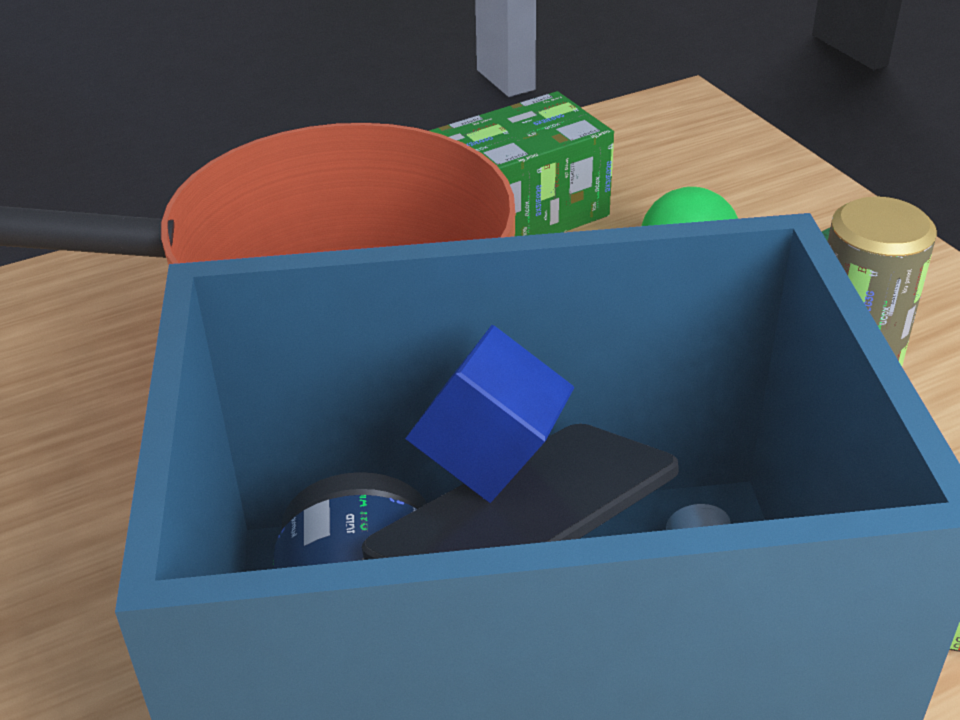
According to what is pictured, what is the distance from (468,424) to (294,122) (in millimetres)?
2053

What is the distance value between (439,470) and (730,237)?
0.195 metres

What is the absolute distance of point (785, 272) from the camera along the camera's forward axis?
574 mm

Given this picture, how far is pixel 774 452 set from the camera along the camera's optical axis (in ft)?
2.022

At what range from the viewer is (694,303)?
580 mm

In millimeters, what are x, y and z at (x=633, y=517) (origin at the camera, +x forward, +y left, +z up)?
(646, -83, -85)

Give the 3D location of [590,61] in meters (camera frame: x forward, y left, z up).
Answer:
(2.658, -0.245, 0.661)

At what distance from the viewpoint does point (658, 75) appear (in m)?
2.599

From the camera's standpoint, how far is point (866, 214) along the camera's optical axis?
63.1cm

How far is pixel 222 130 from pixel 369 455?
6.431 feet

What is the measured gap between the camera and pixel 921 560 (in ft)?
1.389

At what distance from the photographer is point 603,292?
22.44 inches

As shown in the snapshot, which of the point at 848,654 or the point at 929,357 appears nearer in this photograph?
the point at 848,654

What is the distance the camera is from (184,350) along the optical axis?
0.500 metres

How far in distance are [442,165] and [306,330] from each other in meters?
0.226

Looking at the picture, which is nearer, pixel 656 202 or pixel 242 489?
pixel 242 489

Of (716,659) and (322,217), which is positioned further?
(322,217)
